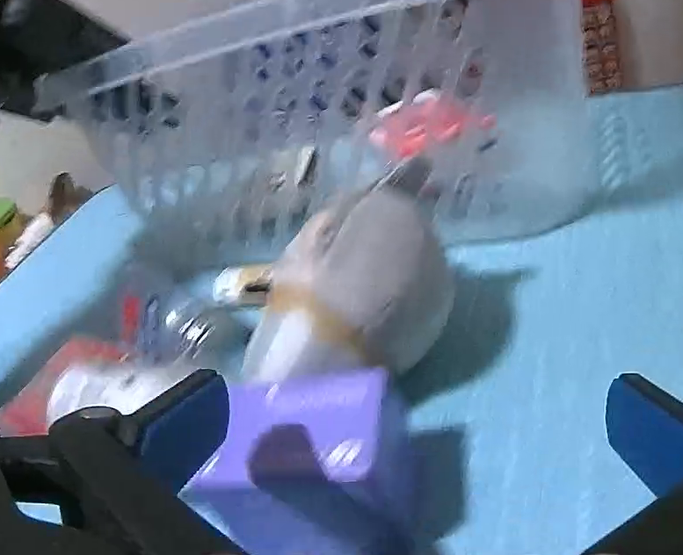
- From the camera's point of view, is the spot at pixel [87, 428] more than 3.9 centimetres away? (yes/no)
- Yes
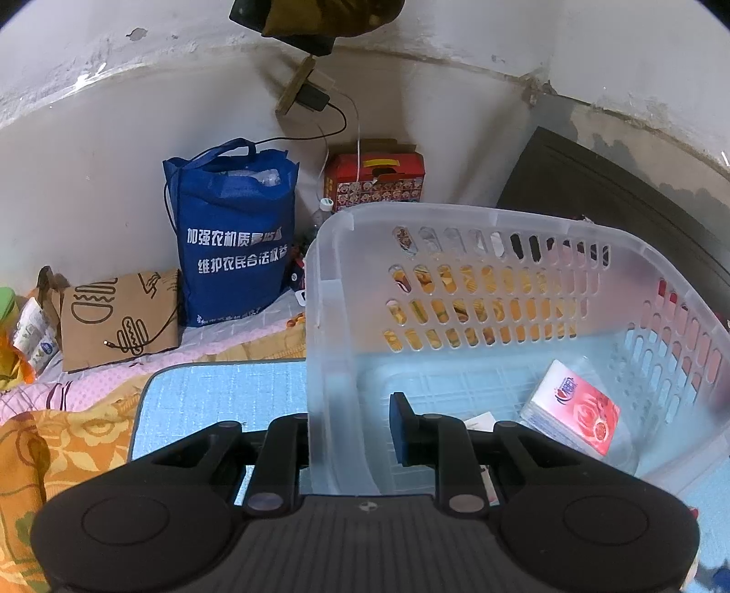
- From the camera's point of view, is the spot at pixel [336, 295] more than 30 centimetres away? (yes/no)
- No
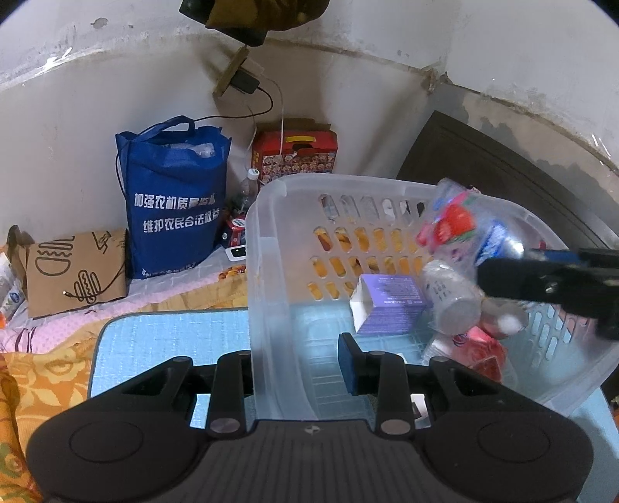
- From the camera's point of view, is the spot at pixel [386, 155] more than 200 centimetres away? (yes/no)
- No
